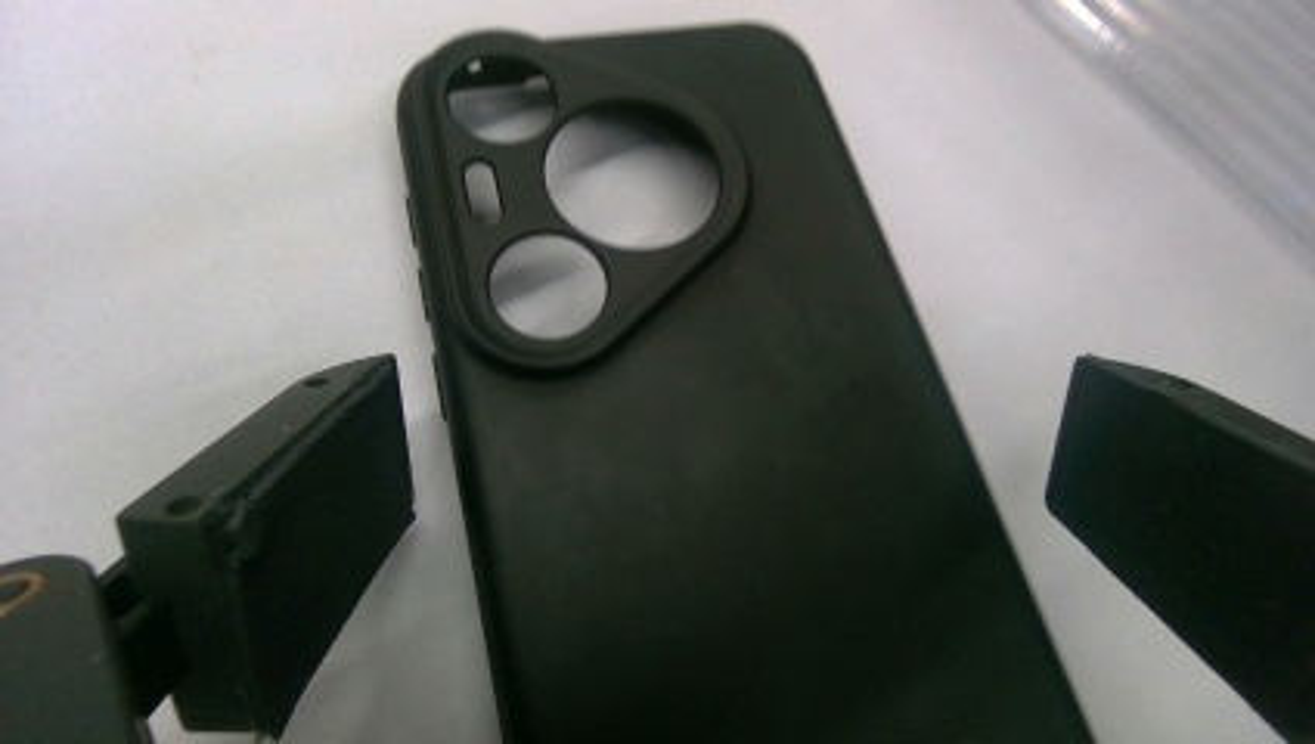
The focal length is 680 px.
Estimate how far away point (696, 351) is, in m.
0.103
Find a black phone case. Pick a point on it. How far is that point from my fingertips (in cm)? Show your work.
Where the fingertips would meet: at (717, 384), depth ≈ 11.2 cm
Black phone case: at (752, 581), depth ≈ 9.3 cm
Forward = object depth - fingertip depth = 9.3 - 11.2 = -1.9 cm
Right of the fingertips ≈ 0.3 cm
Down from the fingertips ≈ 2.7 cm
Distance = √(forward² + right² + down²) = √((-1.9)² + 0.3² + 2.7²) = 3.3 cm
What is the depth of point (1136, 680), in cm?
10.4
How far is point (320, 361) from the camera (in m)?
0.105
